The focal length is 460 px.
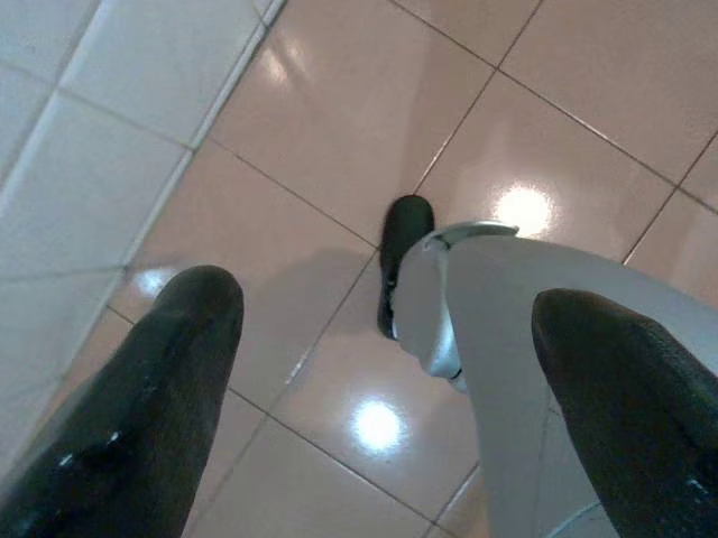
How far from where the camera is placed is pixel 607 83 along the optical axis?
59.8 centimetres

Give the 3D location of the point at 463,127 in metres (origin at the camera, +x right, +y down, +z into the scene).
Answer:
(0.135, -0.188, 0.610)

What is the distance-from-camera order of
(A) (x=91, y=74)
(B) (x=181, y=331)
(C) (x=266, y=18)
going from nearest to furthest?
(B) (x=181, y=331) → (A) (x=91, y=74) → (C) (x=266, y=18)

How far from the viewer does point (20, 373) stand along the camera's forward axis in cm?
59.7

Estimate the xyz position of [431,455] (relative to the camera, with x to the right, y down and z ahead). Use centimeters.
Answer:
(10.1, 27.7, 67.3)

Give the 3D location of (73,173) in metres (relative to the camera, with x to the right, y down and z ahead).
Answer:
(-0.290, -0.095, 0.455)

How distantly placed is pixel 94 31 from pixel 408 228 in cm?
38.9

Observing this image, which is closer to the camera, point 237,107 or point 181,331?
point 181,331

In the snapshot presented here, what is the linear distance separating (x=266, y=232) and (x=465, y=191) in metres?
0.278

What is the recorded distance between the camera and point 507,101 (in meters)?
0.603

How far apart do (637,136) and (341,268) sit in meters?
0.435

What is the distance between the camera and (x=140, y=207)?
1.945ft

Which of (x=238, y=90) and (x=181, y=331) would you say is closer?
(x=181, y=331)

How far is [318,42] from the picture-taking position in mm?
600

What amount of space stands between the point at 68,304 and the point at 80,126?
0.897ft

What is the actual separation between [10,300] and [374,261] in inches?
16.84

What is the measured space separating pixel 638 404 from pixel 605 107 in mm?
646

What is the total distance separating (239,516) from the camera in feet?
2.271

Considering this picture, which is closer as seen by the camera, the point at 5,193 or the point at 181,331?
the point at 181,331

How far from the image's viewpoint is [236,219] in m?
0.633

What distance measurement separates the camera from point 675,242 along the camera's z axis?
627 mm

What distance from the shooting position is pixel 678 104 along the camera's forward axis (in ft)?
1.967

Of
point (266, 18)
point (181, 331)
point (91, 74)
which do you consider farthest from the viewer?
point (266, 18)
